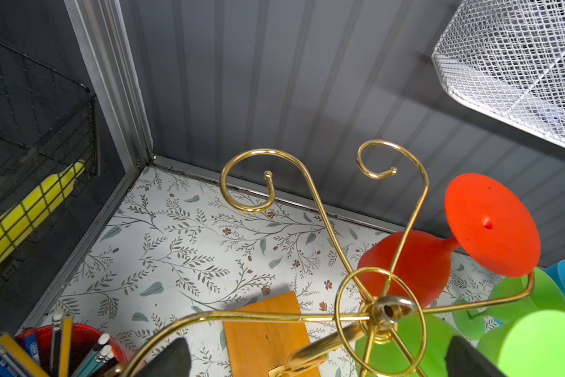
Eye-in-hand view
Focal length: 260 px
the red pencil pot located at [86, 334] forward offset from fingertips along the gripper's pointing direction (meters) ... 0.108
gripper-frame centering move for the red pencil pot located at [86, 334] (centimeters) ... left 21.2 / down 12.4
